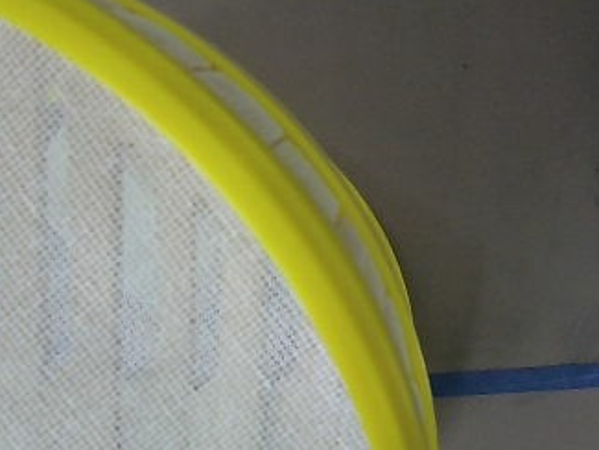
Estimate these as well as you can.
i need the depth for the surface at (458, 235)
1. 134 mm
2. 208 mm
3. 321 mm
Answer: 3.
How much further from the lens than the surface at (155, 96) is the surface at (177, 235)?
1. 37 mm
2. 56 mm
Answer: 1.
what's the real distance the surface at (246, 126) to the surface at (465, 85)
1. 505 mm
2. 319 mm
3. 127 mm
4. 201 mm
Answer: 4.
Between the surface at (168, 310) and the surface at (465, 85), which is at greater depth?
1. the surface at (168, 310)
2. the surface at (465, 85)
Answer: 2.
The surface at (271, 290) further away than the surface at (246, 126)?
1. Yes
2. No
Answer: 1.
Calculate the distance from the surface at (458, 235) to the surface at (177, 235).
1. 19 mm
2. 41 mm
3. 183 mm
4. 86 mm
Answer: 3.
